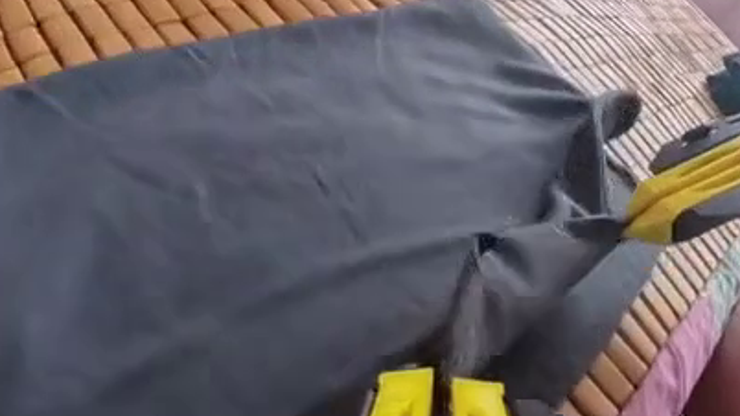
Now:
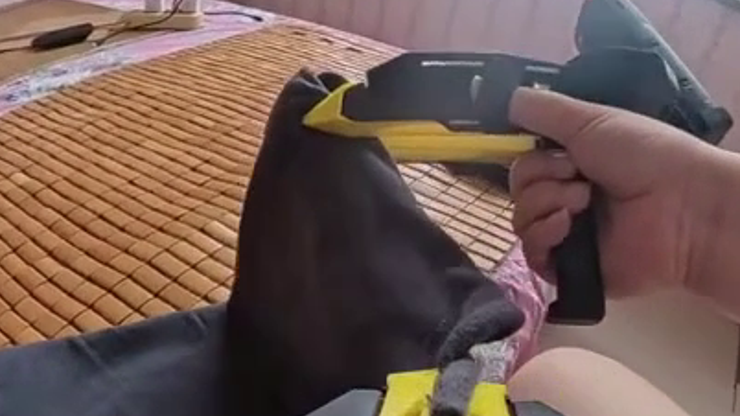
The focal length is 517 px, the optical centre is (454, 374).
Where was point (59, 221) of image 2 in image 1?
out of view
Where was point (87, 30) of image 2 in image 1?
out of view
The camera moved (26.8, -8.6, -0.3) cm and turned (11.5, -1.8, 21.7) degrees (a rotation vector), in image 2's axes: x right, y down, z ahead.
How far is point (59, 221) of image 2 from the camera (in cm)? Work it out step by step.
Same point in image 1: out of view, so can't triangulate
Depth: about 49.3 cm
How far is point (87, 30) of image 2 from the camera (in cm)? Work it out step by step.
Same point in image 1: out of view, so can't triangulate
Depth: about 89.7 cm
